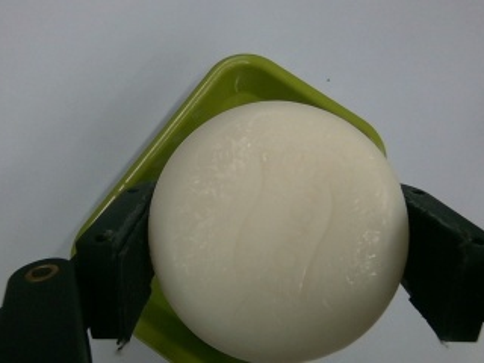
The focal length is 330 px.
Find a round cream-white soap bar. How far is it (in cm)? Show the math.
Pixel: (279, 227)
Endpoints: (150, 231), (407, 231)
Size in the image = 407 - 150 = 257 px
Physical size ≈ 6.0 cm
Distance = focal length · physical size / size in the image = 330 · 6.0 / 257 = 7.7 cm
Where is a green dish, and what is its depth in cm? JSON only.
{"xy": [245, 79], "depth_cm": 16.8}
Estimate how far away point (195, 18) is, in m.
0.207
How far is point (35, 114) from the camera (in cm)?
18.4
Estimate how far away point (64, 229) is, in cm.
16.9
